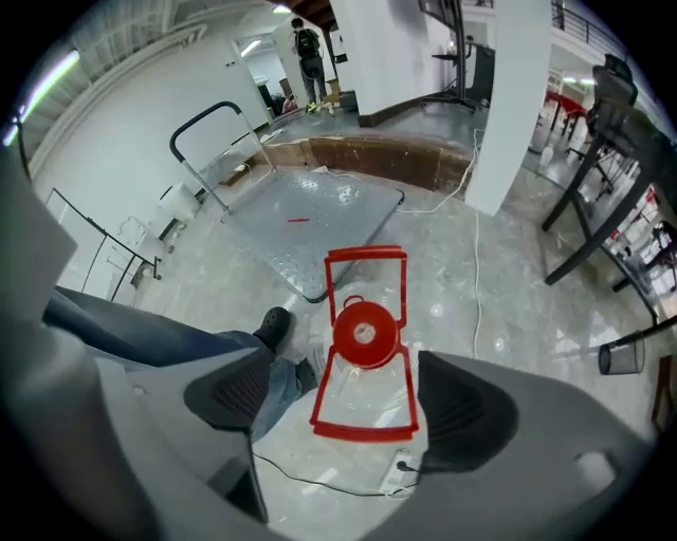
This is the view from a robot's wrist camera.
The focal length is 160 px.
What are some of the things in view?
A platform trolley, a red folding object, a power strip, a white pillar and people
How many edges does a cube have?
12 edges
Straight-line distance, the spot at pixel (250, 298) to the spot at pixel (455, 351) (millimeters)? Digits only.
1002
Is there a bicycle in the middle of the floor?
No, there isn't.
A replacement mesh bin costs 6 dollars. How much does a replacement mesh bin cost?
A replacement mesh bin costs 6 dollars.
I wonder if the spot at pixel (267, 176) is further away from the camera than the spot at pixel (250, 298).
Yes.
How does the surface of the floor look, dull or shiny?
The floor looks shiny, with bright reflections on it.
